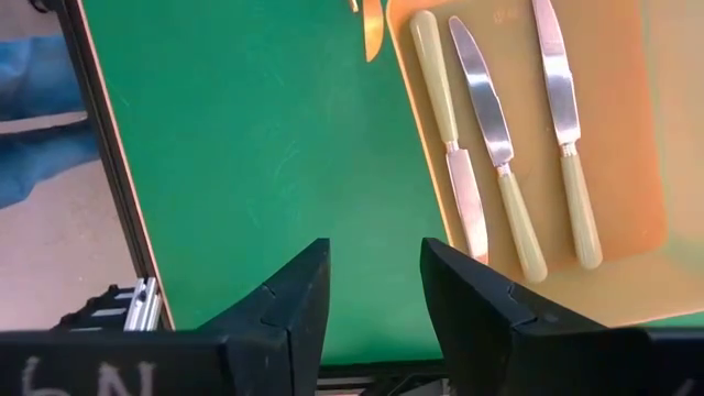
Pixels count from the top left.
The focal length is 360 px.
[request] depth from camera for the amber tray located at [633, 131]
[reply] approximately 271 mm
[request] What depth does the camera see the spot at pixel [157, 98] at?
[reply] approximately 303 mm
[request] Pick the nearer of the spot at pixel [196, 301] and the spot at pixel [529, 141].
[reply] the spot at pixel [529, 141]
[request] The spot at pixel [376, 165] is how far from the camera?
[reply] approximately 298 mm
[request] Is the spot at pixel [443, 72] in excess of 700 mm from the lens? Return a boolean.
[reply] false
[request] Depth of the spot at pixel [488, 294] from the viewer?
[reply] approximately 72 mm
